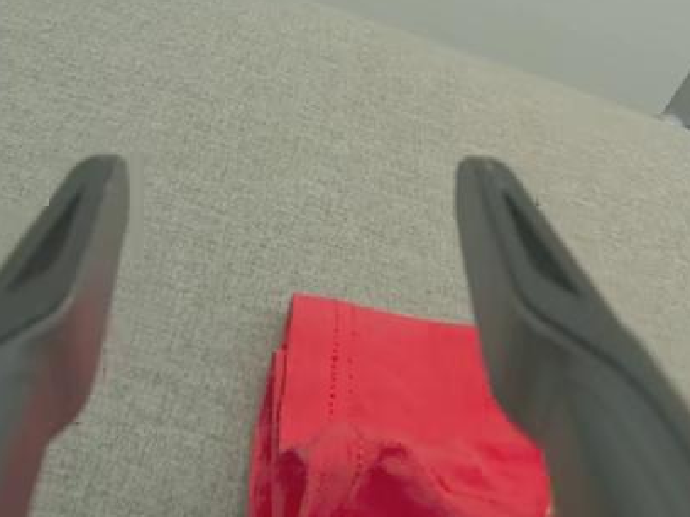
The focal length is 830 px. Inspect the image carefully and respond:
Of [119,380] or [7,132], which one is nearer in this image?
[119,380]

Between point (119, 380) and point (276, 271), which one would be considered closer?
point (119, 380)

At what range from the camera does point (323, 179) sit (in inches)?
12.01

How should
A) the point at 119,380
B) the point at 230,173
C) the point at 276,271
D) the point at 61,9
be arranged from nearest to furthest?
the point at 119,380 → the point at 276,271 → the point at 230,173 → the point at 61,9

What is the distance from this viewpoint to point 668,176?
1.324 ft

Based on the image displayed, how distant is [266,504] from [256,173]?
127 mm

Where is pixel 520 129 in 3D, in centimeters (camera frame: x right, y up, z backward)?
(8.1, 6.1, -38.6)

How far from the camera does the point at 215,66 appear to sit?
0.339m

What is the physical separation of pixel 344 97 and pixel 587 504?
29.3cm

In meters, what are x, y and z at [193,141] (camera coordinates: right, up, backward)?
(-0.055, 0.043, -0.297)

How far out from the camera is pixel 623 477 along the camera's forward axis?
0.236 feet

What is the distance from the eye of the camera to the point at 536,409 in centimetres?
8.5

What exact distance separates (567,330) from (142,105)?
250 millimetres

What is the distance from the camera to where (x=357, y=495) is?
0.188 meters

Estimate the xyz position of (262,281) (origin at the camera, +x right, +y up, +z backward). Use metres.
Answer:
(-0.026, -0.007, -0.259)

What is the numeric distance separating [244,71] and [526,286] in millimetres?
279

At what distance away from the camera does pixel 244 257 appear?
26.4cm

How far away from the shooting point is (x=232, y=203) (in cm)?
27.9

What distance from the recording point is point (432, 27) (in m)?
0.741

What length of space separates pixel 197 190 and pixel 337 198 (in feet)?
0.170

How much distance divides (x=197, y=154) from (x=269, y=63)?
8.4cm

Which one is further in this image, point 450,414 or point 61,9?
point 61,9

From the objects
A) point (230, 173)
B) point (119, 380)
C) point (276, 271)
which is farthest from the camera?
point (230, 173)
